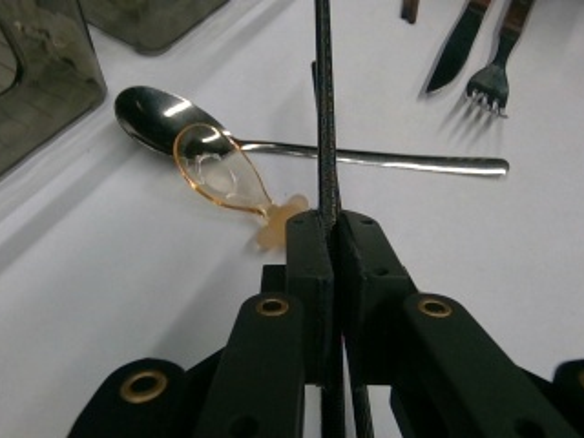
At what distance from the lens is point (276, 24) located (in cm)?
23.6

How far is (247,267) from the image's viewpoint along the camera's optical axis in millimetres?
156

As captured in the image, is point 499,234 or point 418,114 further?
point 418,114

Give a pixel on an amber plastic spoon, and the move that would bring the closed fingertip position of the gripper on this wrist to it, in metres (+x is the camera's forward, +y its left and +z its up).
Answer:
(221,172), offset (0.057, 0.040, 0.027)

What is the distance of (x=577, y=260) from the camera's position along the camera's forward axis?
18.0cm

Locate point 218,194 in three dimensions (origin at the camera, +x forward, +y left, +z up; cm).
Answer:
(16.6, 3.1, 1.0)

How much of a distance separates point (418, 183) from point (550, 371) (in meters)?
0.093

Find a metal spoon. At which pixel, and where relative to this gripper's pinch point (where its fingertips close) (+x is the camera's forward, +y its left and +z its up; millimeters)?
(181, 125), offset (52, 56, 47)

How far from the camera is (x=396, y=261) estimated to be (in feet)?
0.270

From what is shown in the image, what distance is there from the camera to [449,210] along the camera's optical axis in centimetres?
18.3

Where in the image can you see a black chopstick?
(325, 110)

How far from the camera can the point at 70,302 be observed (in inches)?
5.50

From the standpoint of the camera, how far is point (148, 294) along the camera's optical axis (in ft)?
0.476

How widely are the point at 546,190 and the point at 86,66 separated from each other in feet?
0.735

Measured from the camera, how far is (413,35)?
25.0 centimetres

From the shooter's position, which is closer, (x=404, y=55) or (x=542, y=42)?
(x=404, y=55)

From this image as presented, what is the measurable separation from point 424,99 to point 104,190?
171 mm

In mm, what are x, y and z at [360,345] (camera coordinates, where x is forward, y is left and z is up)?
(79, -14, -25)

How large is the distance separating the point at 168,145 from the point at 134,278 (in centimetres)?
5.5

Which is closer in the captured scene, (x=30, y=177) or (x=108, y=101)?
(x=30, y=177)
